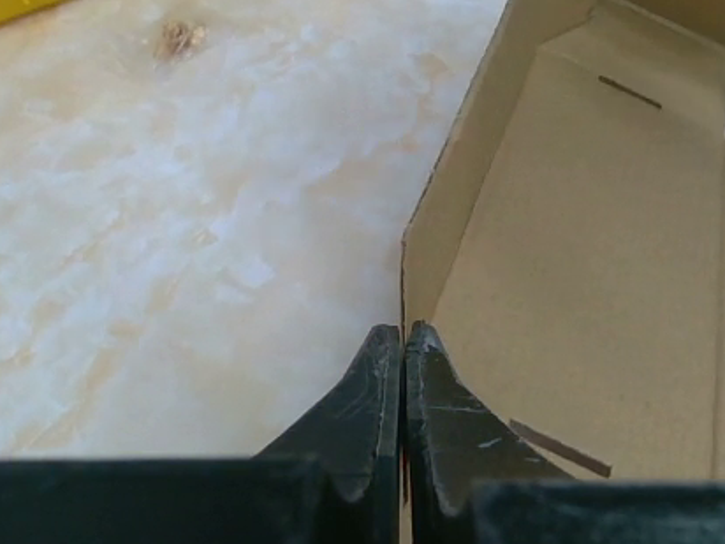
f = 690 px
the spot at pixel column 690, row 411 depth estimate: 20 cm
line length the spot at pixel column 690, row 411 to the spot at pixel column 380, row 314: 11 cm
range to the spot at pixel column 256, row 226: 27 cm
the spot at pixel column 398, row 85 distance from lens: 31 cm
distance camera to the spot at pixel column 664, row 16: 29 cm
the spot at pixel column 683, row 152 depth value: 26 cm
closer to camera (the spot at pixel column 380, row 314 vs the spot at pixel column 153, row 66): The spot at pixel column 380, row 314
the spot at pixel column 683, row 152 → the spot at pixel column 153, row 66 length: 24 cm
